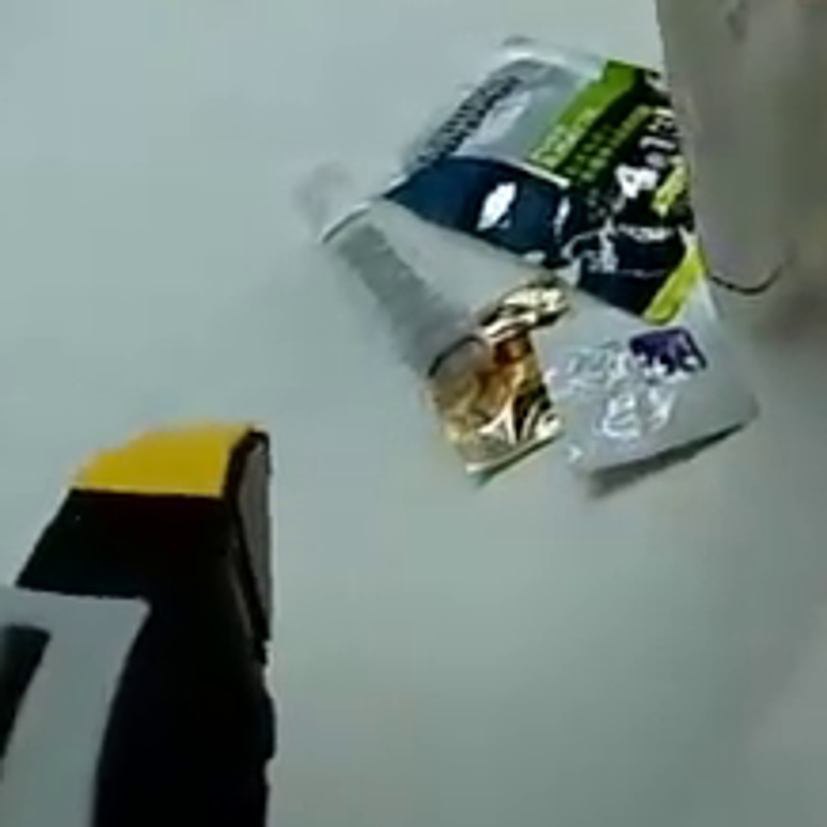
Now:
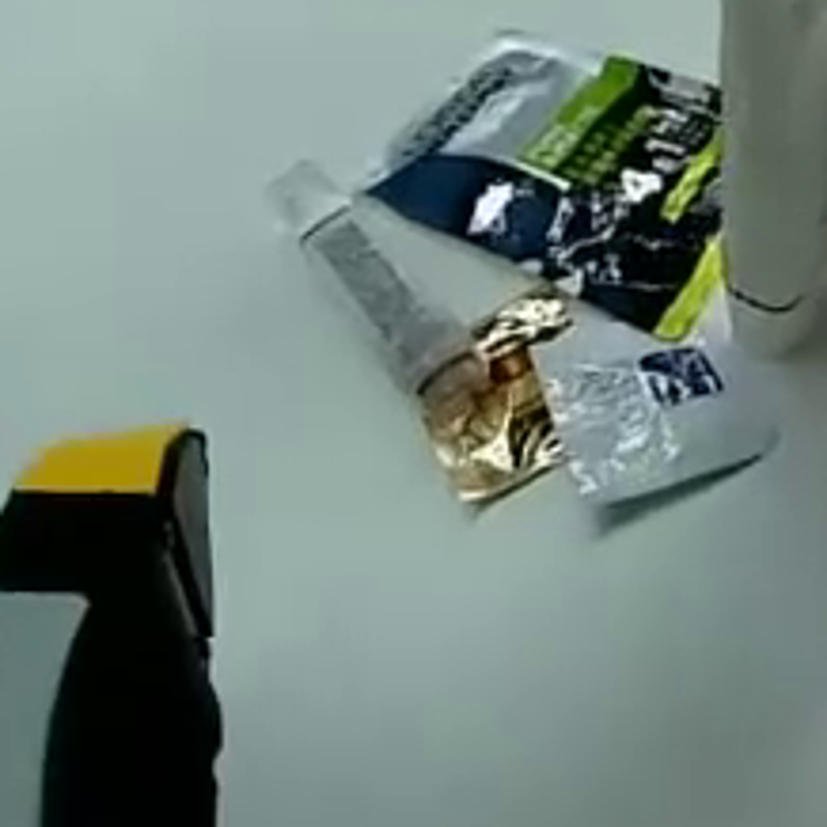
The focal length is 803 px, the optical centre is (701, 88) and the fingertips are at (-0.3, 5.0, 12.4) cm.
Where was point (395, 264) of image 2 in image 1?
[408, 259]
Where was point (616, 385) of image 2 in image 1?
[606, 364]
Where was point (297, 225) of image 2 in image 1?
[319, 228]
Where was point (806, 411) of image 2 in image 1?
[785, 383]
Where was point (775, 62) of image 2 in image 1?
[717, 69]
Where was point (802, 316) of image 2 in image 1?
[778, 296]
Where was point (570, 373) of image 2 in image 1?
[566, 355]
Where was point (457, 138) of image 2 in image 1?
[467, 143]
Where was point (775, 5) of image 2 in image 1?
[710, 19]
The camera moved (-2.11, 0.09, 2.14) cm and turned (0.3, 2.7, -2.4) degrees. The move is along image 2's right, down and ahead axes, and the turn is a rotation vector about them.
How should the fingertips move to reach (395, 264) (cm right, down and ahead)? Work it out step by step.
Match in image 1: (408, 259)
Lens distortion: noticeable, but triangulation still works here
Without the rotation = (408, 259) rotated by (-0.3, -2.7, 2.4) degrees = (357, 253)
Parallax in x = 357 - 395 = -38 px
Pixels from centre = 357 - 701 = -344 px
Depth = (focal length × move right - pixels from centre × move ahead) / parallax = (803 × (-2.11) - (-344) × 2.14) / (-38) = (-1694.33 - (-736.16)) / (-38) = -958.17 / (-38) = 25.2 cm
Right of the camera ≈ -10.3 cm
Down from the camera ≈ 5.9 cm
Offset = (right, down, depth) - fingertips = (-10.3, 5.9, 25.2) - (-0.3, 5.0, 12.4) = (-10.0, 0.9, 12.8) cm
Between the fingers? no
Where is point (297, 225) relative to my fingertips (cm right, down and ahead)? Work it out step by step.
Match in image 1: (319, 228)
Lens distortion: too large to triangulate
Depth by eye ≈ 26.9 cm
Right of the camera ≈ -15.0 cm
Down from the camera ≈ 5.1 cm
Offset = (right, down, depth) - fingertips = (-15.0, 5.1, 26.9) - (-0.3, 5.0, 12.4) = (-14.7, 0.1, 14.5) cm
Between the fingers? no
